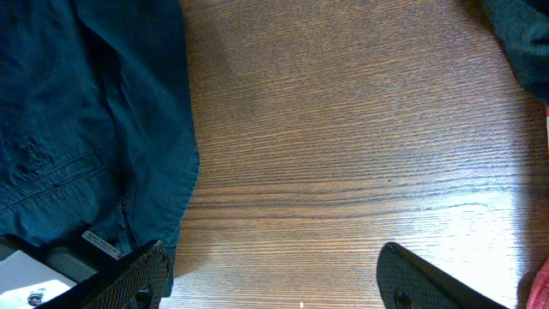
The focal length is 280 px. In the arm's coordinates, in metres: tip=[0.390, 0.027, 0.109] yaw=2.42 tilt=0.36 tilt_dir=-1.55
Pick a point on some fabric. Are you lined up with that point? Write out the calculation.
Fabric: at (99, 154)
Spot straight below the gripper: (311, 175)
Error right in the picture ~ -0.182 m
Error up in the picture ~ 0.009 m
Picture right, in the arm's axes = (cos(yaw), sin(yaw)) = (cos(2.42), sin(2.42)) = (-0.751, 0.661)
Picture up, in the arm's axes = (-sin(yaw), cos(yaw)) = (-0.661, -0.751)
Move = error right * picture right + error up * picture up = -0.182 * (-0.751, 0.661) + 0.009 * (-0.661, -0.751) = (0.131, -0.127) m
Goal = tip + move = (0.390, 0.027) + (0.131, -0.127) = (0.521, -0.100) m
Distance to move = sqrt(0.131**2 + (-0.127)**2) = 0.182 m
Lined up (within 0.02 m)? 0.182 >= 0.02, so no
